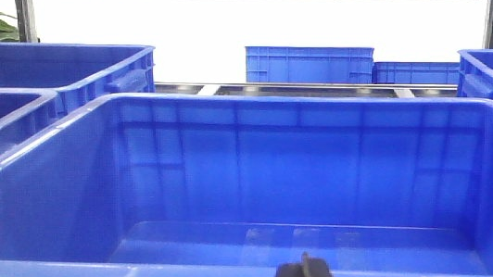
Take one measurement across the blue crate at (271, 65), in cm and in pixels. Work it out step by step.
Actual size: about 42.3 cm
Edge pixels: (246, 64), (371, 65)
Size in pixels = sqrt((371 - 246)^2 + (65 - 64)^2) = 125 px
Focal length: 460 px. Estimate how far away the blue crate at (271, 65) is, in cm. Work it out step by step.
Depth = focal length * actual size / size in pixels = 460 * 42.3 / 125 = 155.7 cm
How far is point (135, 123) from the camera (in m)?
0.513
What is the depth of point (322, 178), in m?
0.531
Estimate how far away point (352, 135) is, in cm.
50.9
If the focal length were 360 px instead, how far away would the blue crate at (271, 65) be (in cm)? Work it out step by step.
Depth = focal length * actual size / size in pixels = 360 * 42.3 / 125 = 121.8 cm
